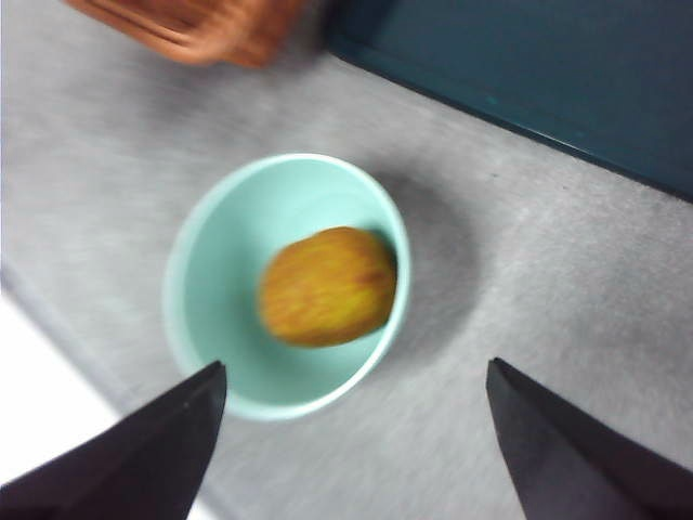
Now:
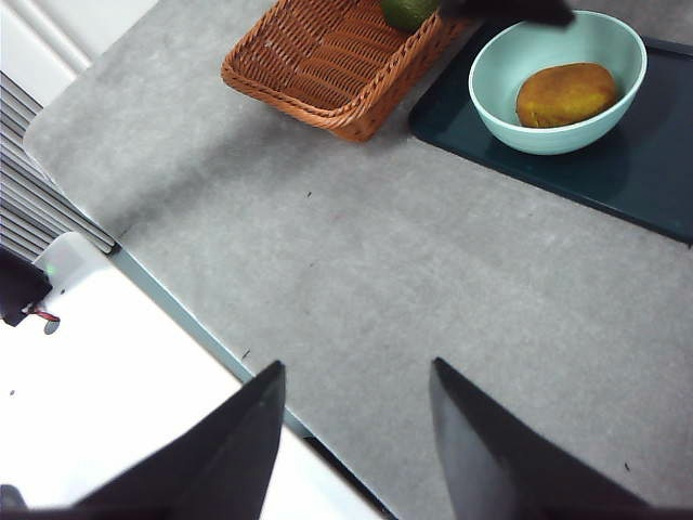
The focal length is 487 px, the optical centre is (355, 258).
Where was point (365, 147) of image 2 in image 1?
[266, 75]
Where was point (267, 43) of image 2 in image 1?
out of view
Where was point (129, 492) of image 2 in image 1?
on the gripper
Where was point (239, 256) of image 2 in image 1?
[118, 246]
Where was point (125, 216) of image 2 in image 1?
out of view
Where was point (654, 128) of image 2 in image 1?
[672, 24]
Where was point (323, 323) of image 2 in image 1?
hidden
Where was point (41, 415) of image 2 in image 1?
out of view
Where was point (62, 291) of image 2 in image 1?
out of view
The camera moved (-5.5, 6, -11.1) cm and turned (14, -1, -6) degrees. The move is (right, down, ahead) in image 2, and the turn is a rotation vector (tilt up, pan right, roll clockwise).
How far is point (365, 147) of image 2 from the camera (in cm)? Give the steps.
Match in image 1: (266, 75)
Lens distortion: small
Without the rotation = (266, 75) rotated by (-14, 1, 6) degrees = (292, 195)
Disparity in x = 292 - 365 = -73 px
Pixels from centre = 292 - 355 = -63 px
Depth = (focal length · move right - pixels from centre · move ahead) / disparity = (487 · (-5.5) - (-63) · (-11.1)) / (-73) = (-2678.5 - 699.3) / (-73) = -3377.8 / (-73) = 46.3 cm
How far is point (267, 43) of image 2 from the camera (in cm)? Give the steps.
Match in image 1: out of view, so can't triangulate
Estimated depth ≈ 51.6 cm
